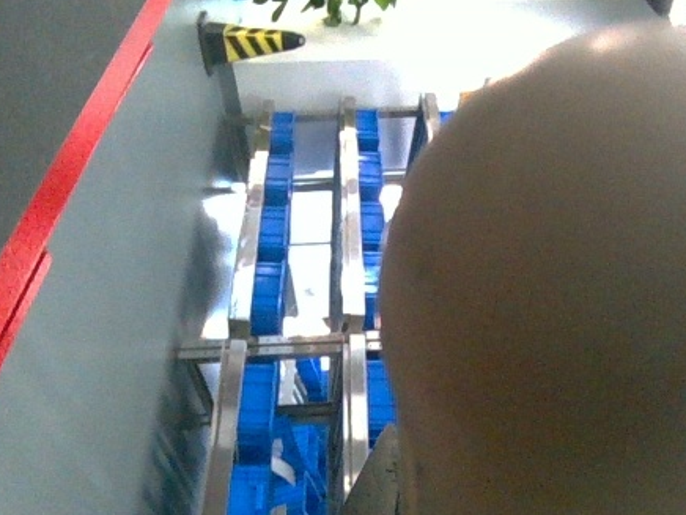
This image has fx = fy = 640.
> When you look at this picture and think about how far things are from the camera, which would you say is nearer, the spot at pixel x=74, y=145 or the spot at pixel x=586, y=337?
the spot at pixel x=586, y=337
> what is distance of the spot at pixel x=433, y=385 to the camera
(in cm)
6.0 cm
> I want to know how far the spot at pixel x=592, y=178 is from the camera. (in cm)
5.1 cm
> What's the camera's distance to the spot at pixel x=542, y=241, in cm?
5.2 cm
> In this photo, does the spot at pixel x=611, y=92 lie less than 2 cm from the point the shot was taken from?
no
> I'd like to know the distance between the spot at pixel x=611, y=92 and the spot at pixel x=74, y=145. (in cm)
41.7 cm
